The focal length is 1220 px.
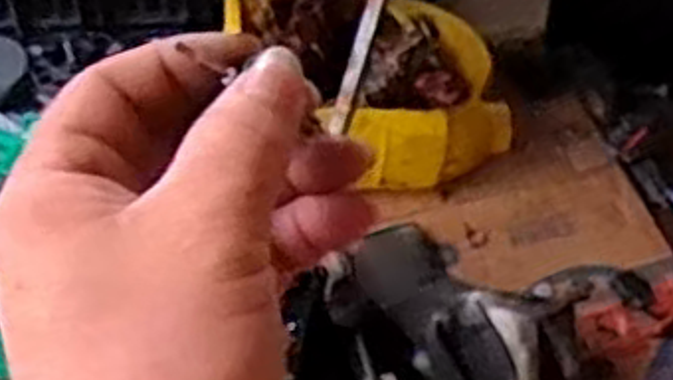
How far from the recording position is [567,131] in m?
1.085

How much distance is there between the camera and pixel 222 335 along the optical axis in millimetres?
252

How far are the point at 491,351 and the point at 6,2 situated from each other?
22.80 inches

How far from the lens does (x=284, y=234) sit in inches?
12.48

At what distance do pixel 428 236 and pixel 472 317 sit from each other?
0.132 metres

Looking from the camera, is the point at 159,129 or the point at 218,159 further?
the point at 159,129

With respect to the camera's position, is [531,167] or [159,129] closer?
[159,129]

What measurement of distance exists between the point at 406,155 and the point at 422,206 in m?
0.072

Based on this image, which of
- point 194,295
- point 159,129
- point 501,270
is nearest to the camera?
point 194,295

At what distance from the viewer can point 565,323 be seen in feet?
2.858

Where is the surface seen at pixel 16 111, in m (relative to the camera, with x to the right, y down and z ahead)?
(-0.291, -0.072, 1.100)

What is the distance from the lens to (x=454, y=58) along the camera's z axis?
1.041 meters

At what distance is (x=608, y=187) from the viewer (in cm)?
103.9

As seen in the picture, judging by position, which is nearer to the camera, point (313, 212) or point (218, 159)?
point (218, 159)

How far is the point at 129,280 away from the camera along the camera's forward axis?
25.3 cm

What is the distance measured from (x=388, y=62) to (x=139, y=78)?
664 mm

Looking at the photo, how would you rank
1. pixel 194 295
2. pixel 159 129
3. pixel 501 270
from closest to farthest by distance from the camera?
1. pixel 194 295
2. pixel 159 129
3. pixel 501 270

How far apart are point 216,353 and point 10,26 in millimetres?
970

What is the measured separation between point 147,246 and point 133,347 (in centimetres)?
2.3

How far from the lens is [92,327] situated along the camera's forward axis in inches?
9.80

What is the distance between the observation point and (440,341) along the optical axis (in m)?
0.875

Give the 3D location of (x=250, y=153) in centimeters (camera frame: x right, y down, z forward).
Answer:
(-1.9, -0.8, 27.2)

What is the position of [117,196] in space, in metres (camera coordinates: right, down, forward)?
(-0.050, 0.002, 0.279)
